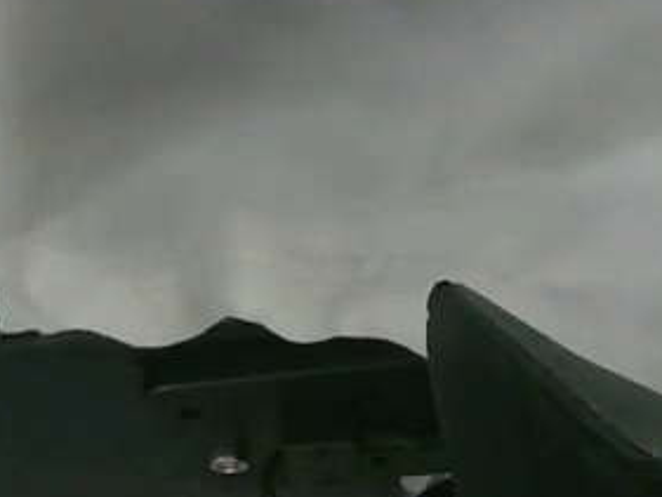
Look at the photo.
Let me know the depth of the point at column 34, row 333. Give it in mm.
206
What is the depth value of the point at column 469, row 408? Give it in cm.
12.6
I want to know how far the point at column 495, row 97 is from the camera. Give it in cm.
14.9
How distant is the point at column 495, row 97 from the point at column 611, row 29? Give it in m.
0.020
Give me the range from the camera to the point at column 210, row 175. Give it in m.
0.161
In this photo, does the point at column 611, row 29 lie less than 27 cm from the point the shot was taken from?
yes
